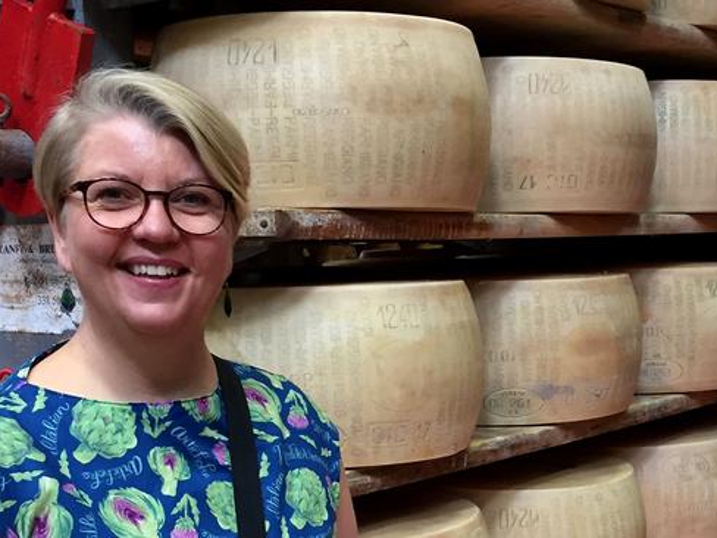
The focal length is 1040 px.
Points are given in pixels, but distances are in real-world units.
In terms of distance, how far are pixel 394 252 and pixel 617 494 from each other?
80 centimetres

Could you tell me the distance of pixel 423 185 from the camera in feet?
4.41

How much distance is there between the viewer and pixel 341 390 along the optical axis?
4.35 feet

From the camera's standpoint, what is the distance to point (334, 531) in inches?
39.5

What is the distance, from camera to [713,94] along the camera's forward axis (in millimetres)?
1937

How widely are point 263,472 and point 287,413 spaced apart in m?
0.09

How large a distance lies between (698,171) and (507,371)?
23.6 inches

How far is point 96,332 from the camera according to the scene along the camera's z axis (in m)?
0.88

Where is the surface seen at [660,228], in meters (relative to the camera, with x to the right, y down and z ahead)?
(0.55, -0.07, 1.86)

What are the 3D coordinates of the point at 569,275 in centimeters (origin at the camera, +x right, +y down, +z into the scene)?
(34, 1, 168)

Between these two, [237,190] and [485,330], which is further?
[485,330]

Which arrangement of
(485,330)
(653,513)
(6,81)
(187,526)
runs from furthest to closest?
(653,513), (485,330), (6,81), (187,526)

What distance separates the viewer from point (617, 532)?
1680 millimetres

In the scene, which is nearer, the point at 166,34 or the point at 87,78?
the point at 87,78

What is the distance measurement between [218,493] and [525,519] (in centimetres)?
87

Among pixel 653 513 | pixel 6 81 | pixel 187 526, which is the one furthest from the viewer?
pixel 653 513

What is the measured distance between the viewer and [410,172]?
1.33 m

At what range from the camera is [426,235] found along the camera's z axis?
142cm

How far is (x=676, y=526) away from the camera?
1.92 m

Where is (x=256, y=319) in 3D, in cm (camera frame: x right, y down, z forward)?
(-13, 6, 132)

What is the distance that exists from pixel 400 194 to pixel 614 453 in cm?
87

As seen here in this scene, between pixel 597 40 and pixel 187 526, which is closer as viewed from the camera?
pixel 187 526

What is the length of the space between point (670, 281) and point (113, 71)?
1.30m
